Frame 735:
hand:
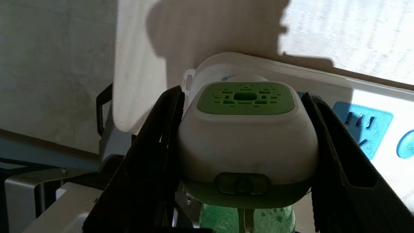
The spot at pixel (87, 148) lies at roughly 1433 mm from the camera.
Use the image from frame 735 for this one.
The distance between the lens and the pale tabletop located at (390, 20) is 175 mm.
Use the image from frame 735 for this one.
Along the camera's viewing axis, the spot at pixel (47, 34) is 1189 mm out.
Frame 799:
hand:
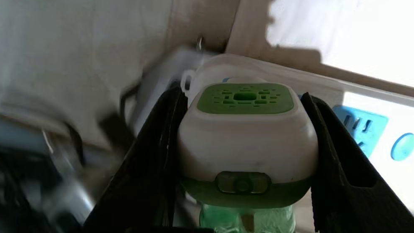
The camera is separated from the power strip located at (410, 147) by 182 mm.
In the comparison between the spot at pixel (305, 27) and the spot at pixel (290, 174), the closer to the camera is the spot at pixel (290, 174).
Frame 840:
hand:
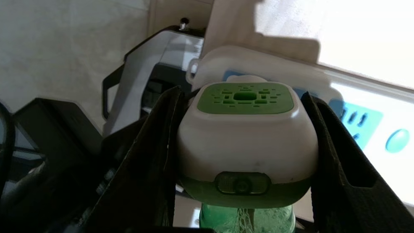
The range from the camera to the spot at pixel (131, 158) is 82 mm.
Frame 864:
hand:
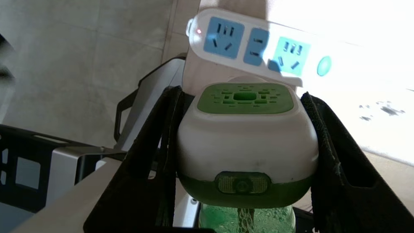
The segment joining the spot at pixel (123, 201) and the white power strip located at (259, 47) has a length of 229 mm.
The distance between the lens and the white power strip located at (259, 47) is 268 mm.
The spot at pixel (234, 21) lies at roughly 266 mm from the camera.
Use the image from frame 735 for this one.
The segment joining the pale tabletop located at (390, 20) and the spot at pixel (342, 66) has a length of 42 mm.
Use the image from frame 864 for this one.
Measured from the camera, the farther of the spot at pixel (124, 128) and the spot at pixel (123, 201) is the spot at pixel (124, 128).
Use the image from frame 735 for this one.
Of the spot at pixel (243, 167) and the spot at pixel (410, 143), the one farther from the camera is the spot at pixel (410, 143).
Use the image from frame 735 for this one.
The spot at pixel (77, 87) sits 1269 mm from the camera.
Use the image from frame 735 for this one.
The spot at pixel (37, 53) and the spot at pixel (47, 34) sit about 112 mm from each other.
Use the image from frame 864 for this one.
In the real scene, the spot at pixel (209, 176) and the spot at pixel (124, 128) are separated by 990 mm, point to point.
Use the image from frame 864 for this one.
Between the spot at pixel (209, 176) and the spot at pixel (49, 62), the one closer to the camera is the spot at pixel (209, 176).
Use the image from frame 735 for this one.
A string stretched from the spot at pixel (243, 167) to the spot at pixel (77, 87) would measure 1343 mm.
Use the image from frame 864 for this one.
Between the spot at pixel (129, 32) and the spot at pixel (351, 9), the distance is 1091 mm.
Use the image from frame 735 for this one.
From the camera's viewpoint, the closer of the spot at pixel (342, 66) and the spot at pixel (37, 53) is the spot at pixel (342, 66).
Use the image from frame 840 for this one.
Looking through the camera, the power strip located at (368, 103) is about 166 mm away.
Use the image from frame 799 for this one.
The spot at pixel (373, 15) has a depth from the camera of 183 mm.
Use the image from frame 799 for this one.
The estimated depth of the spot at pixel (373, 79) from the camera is 199 mm.
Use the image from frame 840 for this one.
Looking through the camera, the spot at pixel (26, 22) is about 1162 mm away.
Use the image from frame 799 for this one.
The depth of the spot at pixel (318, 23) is 189 mm.
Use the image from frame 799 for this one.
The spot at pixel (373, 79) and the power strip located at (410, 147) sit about 55 mm from each other.
